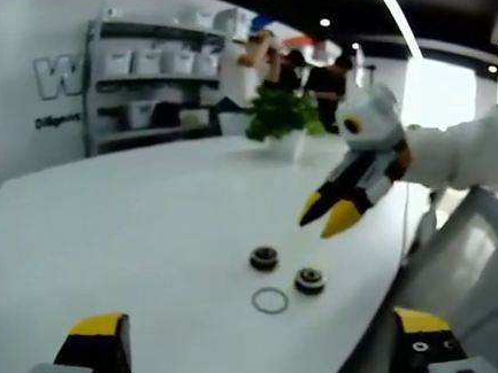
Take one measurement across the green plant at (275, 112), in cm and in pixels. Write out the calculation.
Actual size: about 27.0 cm
Opposite edges: (250, 115), (317, 109)
Size in the image = sqrt((317 - 250)^2 + (115 - 109)^2) = 67 px
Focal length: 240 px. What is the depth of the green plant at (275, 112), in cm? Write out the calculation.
Depth = focal length * actual size / size in the image = 240 * 27.0 / 67 = 96.7 cm
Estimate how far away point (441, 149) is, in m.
0.267
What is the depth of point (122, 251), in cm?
35.9
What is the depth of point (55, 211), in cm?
46.0
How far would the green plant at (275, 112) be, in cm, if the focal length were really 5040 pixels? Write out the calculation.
Depth = focal length * actual size / size in the image = 5040 * 27.0 / 67 = 2031.0 cm
